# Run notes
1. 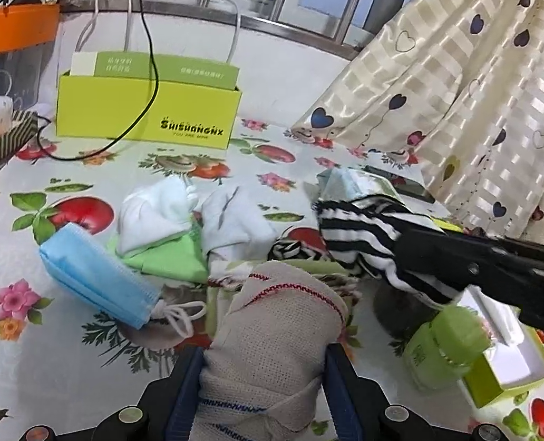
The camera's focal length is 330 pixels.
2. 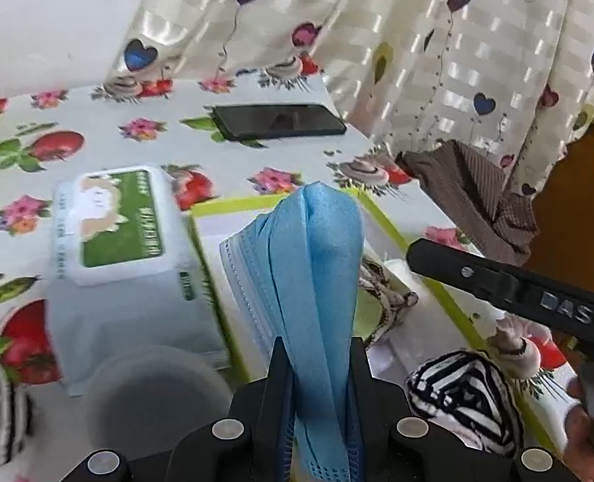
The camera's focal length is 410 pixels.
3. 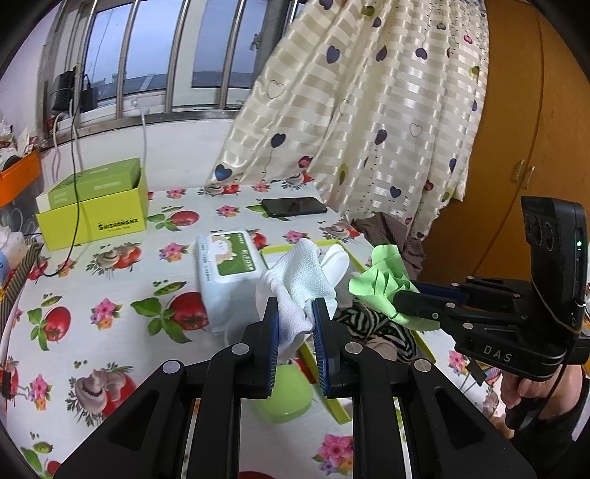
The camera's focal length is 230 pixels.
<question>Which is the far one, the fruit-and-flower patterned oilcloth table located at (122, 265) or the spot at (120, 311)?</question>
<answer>The fruit-and-flower patterned oilcloth table located at (122, 265)</answer>
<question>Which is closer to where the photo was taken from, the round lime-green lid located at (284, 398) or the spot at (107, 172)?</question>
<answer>The round lime-green lid located at (284, 398)</answer>
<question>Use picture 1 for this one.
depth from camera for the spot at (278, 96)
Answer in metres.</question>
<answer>Approx. 0.648 metres</answer>
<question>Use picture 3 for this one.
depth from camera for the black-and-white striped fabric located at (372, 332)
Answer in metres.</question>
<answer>Approx. 0.263 metres</answer>
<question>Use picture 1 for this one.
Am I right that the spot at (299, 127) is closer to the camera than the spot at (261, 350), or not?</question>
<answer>No</answer>
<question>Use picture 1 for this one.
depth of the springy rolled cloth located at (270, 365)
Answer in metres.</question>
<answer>Approx. 0.095 metres</answer>
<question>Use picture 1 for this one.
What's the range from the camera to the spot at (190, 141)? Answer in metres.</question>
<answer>Approx. 0.475 metres</answer>
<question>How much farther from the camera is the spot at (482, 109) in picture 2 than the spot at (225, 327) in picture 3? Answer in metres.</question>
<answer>0.492 metres</answer>
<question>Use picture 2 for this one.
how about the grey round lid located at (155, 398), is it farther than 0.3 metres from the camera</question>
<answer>No</answer>
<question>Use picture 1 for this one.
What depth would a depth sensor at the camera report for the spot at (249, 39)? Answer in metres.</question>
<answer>Approx. 0.570 metres</answer>
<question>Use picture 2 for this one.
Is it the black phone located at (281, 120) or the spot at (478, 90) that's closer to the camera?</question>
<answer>The black phone located at (281, 120)</answer>
